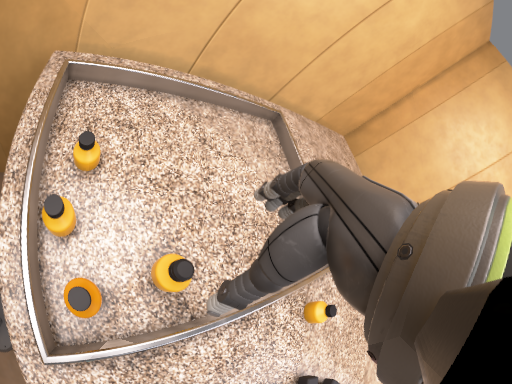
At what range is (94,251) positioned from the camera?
0.967ft

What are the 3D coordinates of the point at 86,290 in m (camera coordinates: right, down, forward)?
(-0.235, 0.136, 0.207)

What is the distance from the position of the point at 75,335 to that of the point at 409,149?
182.9cm

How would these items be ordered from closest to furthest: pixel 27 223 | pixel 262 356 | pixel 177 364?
pixel 27 223 → pixel 177 364 → pixel 262 356

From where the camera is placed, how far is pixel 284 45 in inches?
27.77

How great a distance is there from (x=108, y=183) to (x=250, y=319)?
1.411 feet

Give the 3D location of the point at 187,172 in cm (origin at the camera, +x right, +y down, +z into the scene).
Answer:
(-16.7, -4.8, 50.1)

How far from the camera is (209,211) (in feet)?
1.627

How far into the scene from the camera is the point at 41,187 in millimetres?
257

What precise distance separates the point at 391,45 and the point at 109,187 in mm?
1287

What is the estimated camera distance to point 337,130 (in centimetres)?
151.4

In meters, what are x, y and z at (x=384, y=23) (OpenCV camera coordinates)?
(0.574, -0.752, 0.616)

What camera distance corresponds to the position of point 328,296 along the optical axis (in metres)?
0.636

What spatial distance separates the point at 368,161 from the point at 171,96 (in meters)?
1.461

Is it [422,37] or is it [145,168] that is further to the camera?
[422,37]

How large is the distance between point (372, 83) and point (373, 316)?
138.3 centimetres

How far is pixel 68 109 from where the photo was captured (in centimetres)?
33.7

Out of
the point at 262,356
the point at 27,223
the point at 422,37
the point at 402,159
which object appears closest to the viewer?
the point at 27,223

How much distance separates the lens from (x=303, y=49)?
741 mm

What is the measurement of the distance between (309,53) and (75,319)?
1.115 m

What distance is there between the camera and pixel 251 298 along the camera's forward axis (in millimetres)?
98

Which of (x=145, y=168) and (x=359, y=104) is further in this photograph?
(x=359, y=104)

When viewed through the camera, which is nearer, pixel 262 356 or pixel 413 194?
pixel 262 356
